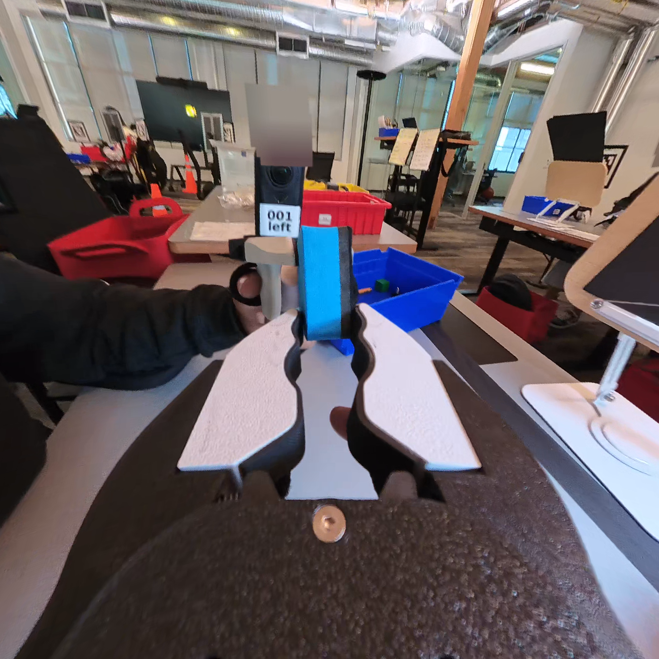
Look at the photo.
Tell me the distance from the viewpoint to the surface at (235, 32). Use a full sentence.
The range from the camera to the surface at (235, 32) is 4901 mm.
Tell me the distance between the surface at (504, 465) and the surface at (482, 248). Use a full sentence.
The Euclidean distance from the surface at (504, 465) to the surface at (482, 248) measures 4462 mm.
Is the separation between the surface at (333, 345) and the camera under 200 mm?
Nope.
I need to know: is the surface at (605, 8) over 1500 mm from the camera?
Yep.
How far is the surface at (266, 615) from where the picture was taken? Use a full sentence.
The distance between the lens and the surface at (266, 615) is 40 mm.
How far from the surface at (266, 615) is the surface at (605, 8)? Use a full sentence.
The distance from the surface at (605, 8) to the surface at (266, 615) is 5351 mm.
